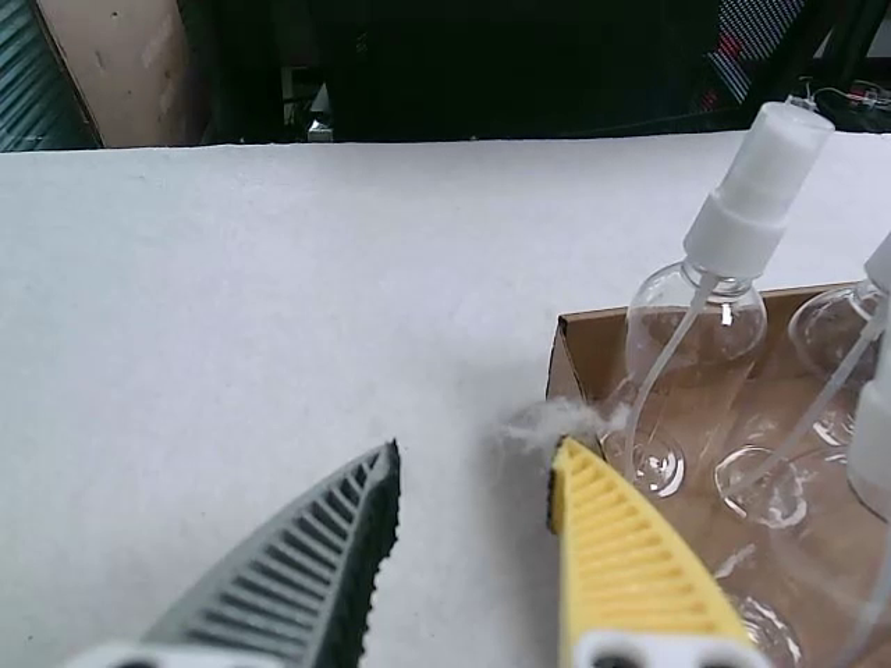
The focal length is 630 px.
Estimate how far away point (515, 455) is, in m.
0.263
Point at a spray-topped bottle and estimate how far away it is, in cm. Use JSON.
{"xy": [698, 319], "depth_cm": 19.1}
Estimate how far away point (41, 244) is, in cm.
36.5
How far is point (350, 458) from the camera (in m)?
0.262
